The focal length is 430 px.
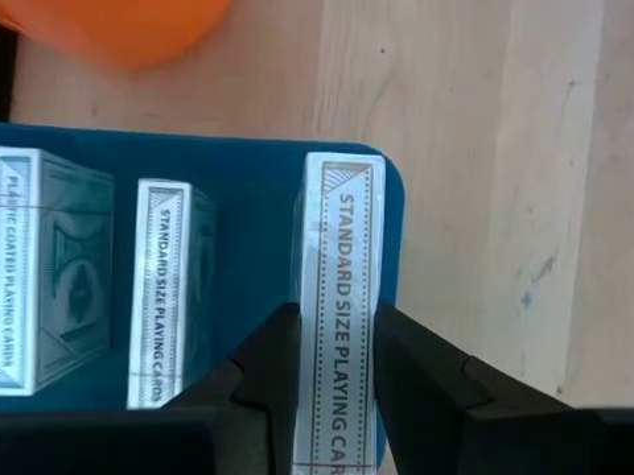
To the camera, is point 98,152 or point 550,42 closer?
point 98,152

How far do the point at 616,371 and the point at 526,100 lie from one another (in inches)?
5.64

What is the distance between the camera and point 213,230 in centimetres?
20.3

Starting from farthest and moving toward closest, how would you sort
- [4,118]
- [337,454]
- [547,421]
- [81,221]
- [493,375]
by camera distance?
[4,118] → [81,221] → [337,454] → [493,375] → [547,421]

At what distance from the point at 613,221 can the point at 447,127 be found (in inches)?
3.76

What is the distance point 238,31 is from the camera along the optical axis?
0.710 ft

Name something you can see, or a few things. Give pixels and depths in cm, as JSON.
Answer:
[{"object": "white card pack", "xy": [340, 250], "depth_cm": 9.7}]

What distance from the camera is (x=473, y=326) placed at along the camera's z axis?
220 millimetres

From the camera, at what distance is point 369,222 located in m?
0.099

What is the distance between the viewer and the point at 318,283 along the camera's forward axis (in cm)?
9.6

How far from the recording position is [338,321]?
9.6 cm

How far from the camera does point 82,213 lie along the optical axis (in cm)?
17.9

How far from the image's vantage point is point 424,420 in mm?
71

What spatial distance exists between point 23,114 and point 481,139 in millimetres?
236

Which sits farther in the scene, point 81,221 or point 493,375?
point 81,221

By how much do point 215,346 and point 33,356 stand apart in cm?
8.2

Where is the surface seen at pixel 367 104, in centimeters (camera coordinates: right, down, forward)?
(2.5, -6.7, 21.9)

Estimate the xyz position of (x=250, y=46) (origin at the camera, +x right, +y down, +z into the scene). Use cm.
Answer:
(-3.4, -9.7, 21.7)
